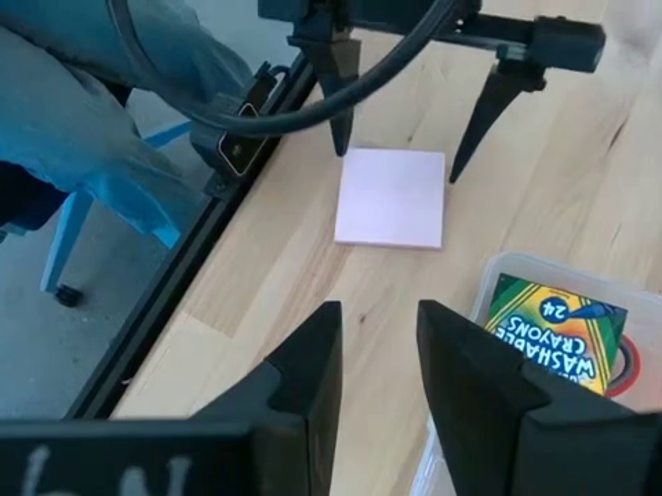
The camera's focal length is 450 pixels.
Depth to the crayon box, please. Report lengths in centimetres. Number only.
24.1

